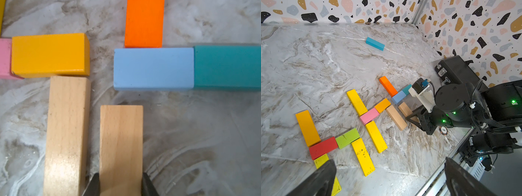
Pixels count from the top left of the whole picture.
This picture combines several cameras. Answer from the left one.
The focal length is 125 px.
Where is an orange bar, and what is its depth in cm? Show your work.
Position in the image: (143, 22)
Opposite edges: (125, 21), (163, 23)
Apparent size = √((163 − 125)² + (23 − 21)²) = 38 px
Actual size ≈ 2.9 cm
Depth = focal length × actual size ÷ apparent size = 125 × 2.9 ÷ 38 = 9.5 cm
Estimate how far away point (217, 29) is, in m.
0.106
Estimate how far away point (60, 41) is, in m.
0.098
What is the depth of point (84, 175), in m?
0.106
